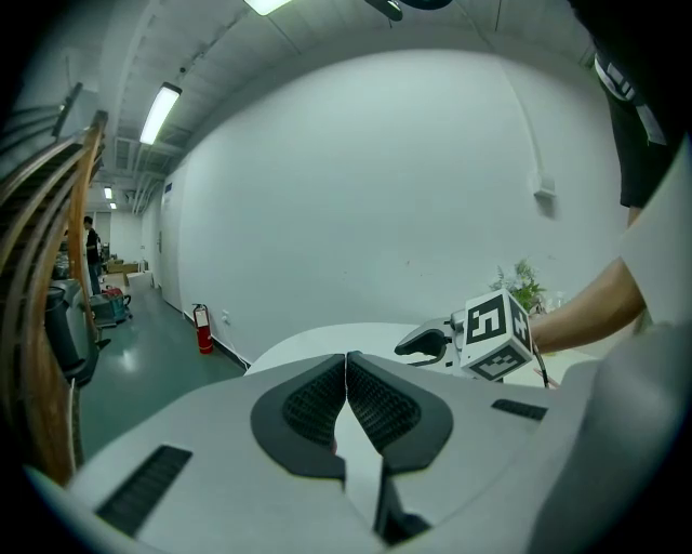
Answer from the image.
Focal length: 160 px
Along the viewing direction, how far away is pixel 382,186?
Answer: 60.1 cm
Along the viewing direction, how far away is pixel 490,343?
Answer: 12.5 cm
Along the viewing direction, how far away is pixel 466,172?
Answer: 47.1 cm
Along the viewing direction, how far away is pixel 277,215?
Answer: 81.7 cm
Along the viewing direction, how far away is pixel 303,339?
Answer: 42.6 cm
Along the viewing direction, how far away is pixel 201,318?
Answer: 111.6 cm
